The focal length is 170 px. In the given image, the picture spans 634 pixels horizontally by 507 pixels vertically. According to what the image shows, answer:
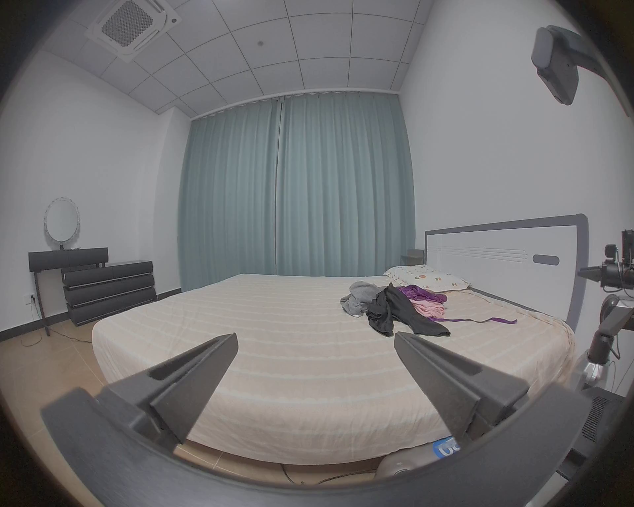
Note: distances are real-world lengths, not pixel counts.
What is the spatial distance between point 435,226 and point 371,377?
1576 millimetres

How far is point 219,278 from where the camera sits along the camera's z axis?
2.14 meters

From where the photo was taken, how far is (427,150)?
4.631ft

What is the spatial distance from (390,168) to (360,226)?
840 millimetres

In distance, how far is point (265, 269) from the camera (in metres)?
2.07

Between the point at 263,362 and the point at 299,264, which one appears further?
the point at 299,264

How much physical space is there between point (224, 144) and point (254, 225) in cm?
133.6

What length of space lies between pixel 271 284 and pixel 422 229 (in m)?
1.66

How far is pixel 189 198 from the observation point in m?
2.12

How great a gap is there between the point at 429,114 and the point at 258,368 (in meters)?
2.28

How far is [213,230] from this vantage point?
2.10 metres

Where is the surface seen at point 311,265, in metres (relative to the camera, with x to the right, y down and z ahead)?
(-0.057, 0.143, 2.018)

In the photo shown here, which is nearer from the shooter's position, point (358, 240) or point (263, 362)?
point (263, 362)

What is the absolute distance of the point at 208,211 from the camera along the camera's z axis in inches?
82.51

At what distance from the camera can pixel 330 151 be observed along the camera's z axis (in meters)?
1.91

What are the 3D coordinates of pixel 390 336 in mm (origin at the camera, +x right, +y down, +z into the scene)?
(263, 295, 542)

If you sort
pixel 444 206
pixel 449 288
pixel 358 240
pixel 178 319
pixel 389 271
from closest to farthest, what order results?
pixel 178 319, pixel 449 288, pixel 444 206, pixel 389 271, pixel 358 240

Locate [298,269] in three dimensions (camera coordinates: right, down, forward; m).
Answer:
(-0.220, 0.196, 2.036)

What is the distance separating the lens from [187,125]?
1.99 m

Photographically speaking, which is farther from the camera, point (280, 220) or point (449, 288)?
point (280, 220)

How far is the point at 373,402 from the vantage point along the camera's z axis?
0.916ft

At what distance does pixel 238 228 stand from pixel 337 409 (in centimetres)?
217.5

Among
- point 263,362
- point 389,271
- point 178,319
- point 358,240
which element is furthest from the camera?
point 358,240
